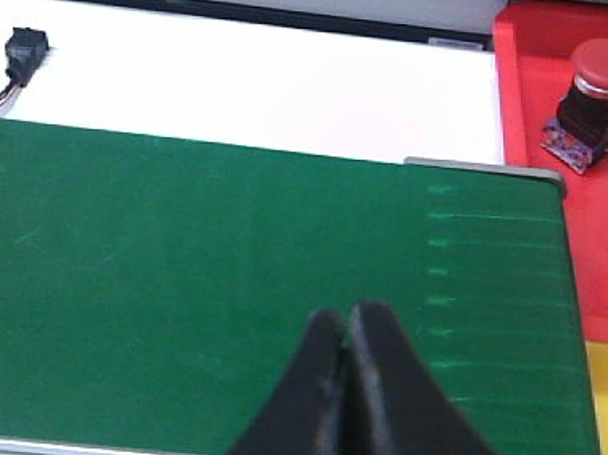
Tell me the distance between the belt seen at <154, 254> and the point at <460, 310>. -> 130 mm
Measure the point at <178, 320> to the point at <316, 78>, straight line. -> 238 mm
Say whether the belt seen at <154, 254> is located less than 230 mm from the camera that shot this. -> no
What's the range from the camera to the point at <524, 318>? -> 332 mm
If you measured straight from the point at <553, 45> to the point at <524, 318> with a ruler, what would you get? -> 260 mm
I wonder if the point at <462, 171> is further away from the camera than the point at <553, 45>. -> no
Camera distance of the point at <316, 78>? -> 512 mm
